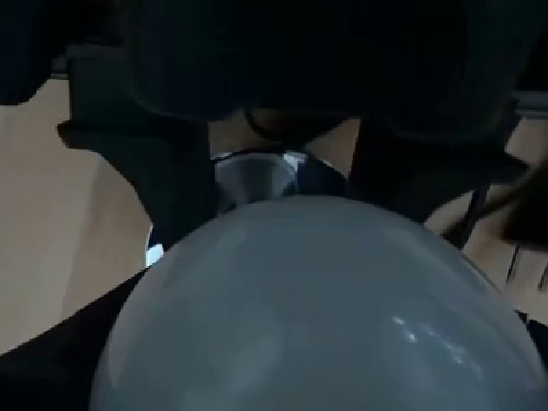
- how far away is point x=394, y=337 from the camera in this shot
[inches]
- Maybe 2.4in.
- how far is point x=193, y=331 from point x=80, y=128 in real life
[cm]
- My estimate is 7.1cm.
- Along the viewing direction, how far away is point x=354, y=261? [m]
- Depth: 0.066m.
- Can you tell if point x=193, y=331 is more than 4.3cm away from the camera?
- Yes
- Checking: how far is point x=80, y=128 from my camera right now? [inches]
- Point x=80, y=128 sits about 4.3in away.
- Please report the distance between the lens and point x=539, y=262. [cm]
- I'd estimate 21.6cm.
